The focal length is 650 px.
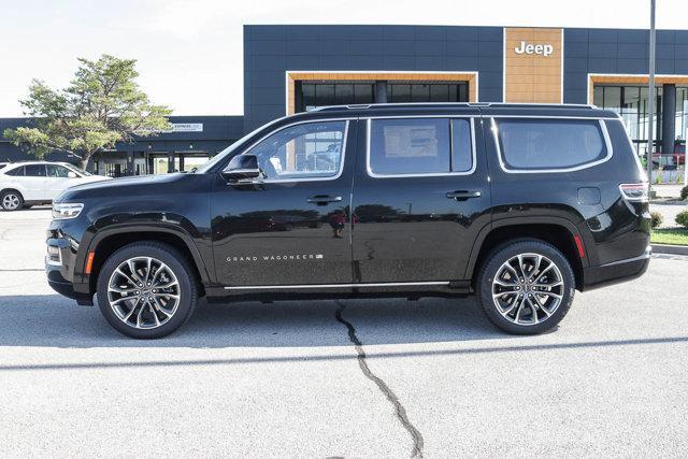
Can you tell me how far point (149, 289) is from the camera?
5.49 metres

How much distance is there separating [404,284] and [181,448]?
265 centimetres

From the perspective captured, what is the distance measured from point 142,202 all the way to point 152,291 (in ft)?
2.49

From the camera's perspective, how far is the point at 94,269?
563 cm

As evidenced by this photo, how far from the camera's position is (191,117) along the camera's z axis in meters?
63.5

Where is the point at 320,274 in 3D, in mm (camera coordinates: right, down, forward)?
(-195, 381, 5469)

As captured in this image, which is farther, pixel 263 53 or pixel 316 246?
pixel 263 53

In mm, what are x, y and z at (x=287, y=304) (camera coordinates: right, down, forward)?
(-611, 814, 7012)

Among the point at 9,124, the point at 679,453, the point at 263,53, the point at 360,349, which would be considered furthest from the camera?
the point at 9,124

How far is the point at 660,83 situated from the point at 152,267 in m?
48.2

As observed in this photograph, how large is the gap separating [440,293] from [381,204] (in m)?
0.96

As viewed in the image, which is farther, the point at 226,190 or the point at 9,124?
the point at 9,124

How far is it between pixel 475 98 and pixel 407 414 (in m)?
40.5

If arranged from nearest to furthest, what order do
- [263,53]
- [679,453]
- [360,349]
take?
[679,453] → [360,349] → [263,53]

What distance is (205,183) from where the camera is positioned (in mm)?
5469

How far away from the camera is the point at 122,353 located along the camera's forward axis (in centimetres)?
519

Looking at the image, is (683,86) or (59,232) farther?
(683,86)

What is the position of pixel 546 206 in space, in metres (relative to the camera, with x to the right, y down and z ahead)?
(1.73, -0.19, 5.53)

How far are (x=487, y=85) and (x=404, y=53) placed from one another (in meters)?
5.93

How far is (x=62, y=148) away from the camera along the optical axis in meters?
50.2

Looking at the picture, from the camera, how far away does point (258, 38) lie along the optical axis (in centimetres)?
4172

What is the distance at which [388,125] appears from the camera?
5621 mm

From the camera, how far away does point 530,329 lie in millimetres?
5617
